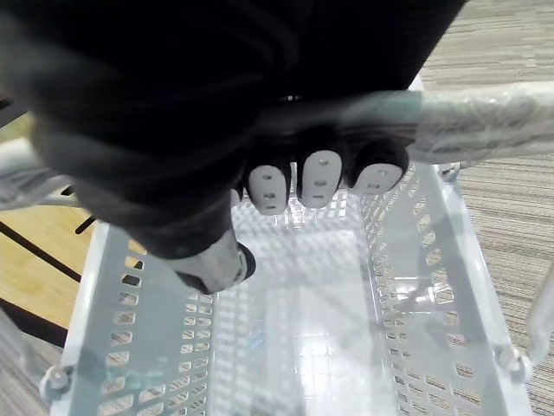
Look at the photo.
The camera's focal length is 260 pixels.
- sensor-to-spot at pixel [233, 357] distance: 323 millimeters.
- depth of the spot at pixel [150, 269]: 219 millimeters.
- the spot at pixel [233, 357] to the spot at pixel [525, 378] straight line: 286 millimeters.
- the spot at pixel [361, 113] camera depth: 72 millimeters.
